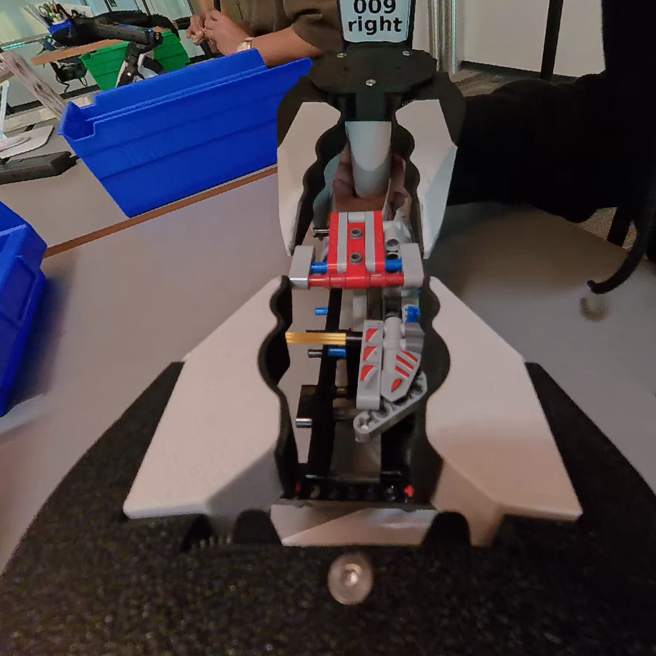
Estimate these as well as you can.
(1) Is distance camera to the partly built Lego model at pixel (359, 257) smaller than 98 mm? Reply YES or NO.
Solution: NO.
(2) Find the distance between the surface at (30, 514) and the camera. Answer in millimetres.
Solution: It's roughly 213 mm from the lens.
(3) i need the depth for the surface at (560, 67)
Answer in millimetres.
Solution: Depth: 2462 mm.
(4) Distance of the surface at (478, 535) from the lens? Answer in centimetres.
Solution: Roughly 6.5 cm from the viewpoint.
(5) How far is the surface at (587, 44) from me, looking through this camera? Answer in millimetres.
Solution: About 2219 mm from the camera.
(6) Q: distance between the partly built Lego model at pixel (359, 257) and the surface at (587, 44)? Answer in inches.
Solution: Somewhere around 125.1 in.
